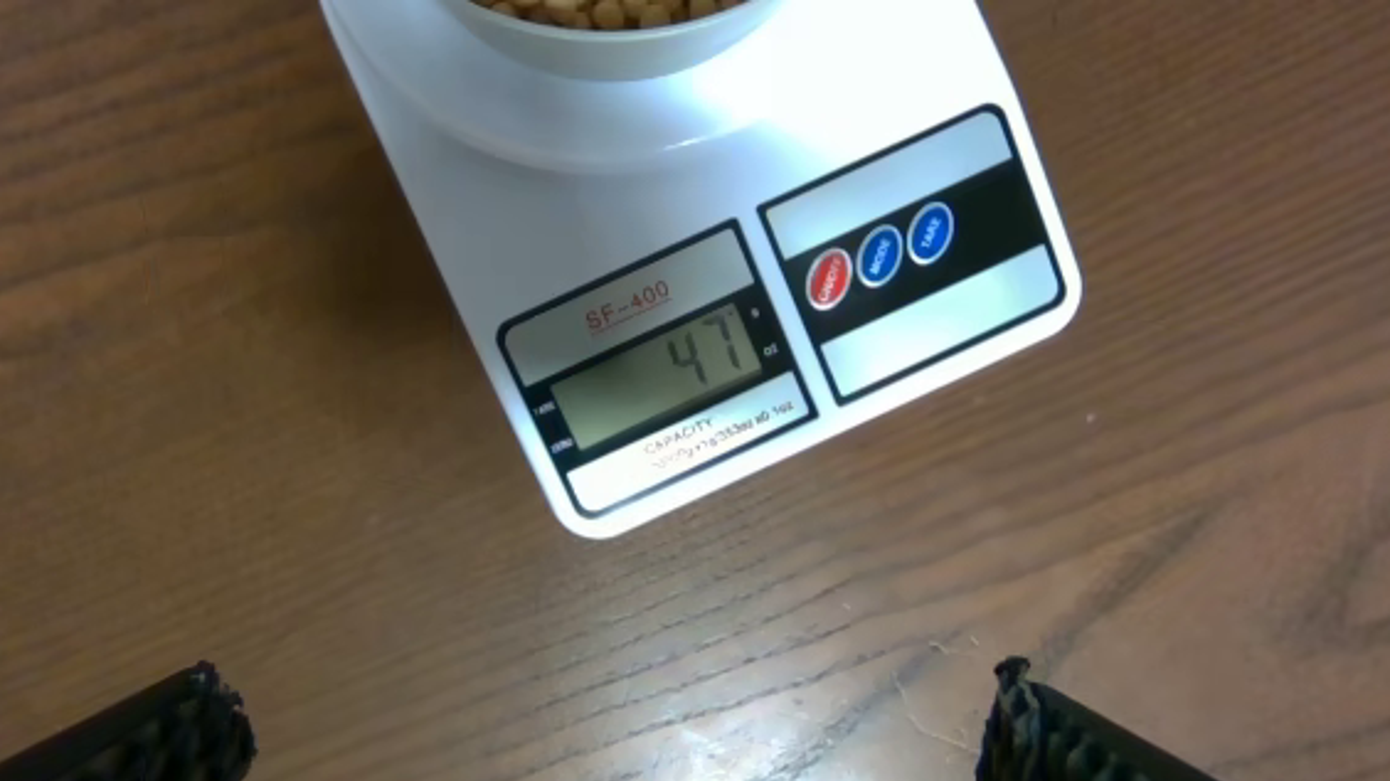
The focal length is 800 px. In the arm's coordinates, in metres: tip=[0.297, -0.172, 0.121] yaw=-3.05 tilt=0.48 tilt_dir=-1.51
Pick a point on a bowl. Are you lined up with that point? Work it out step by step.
Bowl: pixel (609, 48)
Where the gripper would land: (609, 575)
Offset right in the picture ≈ -0.001 m
Offset up in the picture ≈ 0.107 m
Picture right, in the arm's axes = (cos(yaw), sin(yaw)) = (cos(-3.05), sin(-3.05)) = (-0.996, -0.091)
Picture up, in the arm's axes = (-sin(yaw), cos(yaw)) = (0.091, -0.996)
Move = offset right * picture right + offset up * picture up = -0.001 * (-0.996, -0.091) + 0.107 * (0.091, -0.996) = (0.011, -0.106) m
Goal = tip + move = (0.297, -0.172) + (0.011, -0.106) = (0.308, -0.278) m
Distance to move = sqrt(0.011^2 + (-0.106)^2) = 0.107 m
Lined up (within 0.02 m)? 0.107 >= 0.02, so no
